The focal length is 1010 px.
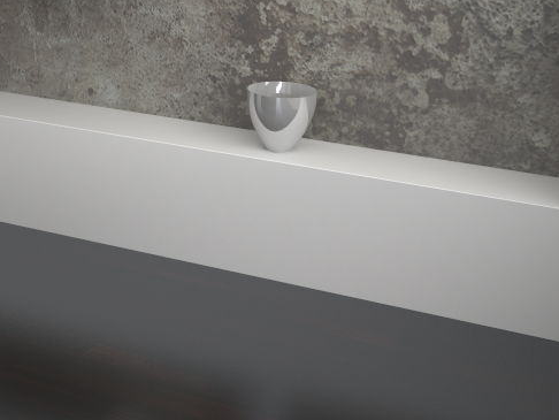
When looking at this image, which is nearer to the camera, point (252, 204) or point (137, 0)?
point (252, 204)

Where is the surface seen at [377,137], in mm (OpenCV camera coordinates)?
(308, -230, 3217)

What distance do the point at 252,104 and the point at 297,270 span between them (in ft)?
1.74

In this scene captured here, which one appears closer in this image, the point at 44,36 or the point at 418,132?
the point at 418,132

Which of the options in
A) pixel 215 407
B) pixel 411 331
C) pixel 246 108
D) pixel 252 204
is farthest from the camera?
pixel 246 108

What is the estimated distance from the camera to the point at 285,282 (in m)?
3.17

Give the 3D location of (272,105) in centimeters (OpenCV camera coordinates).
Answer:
(-2, -31, 303)

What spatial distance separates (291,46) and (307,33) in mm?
70

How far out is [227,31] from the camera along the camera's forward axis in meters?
3.28

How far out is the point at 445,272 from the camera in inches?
117

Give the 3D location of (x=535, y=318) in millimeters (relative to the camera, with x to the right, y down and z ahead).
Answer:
(712, 299, 2925)

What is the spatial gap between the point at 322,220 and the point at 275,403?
720 mm

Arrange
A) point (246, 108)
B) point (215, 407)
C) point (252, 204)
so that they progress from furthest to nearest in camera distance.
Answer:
point (246, 108), point (252, 204), point (215, 407)

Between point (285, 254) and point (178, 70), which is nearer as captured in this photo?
point (285, 254)

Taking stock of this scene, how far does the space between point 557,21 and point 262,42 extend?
0.90m

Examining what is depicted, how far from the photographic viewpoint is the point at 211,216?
126 inches

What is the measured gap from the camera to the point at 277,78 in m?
3.27

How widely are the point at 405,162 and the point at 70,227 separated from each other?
114 centimetres

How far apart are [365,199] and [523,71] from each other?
0.59 metres

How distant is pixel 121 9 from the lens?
3394 millimetres

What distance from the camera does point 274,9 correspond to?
10.5ft

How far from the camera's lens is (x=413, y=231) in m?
2.97

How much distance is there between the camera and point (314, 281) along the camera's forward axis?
123 inches
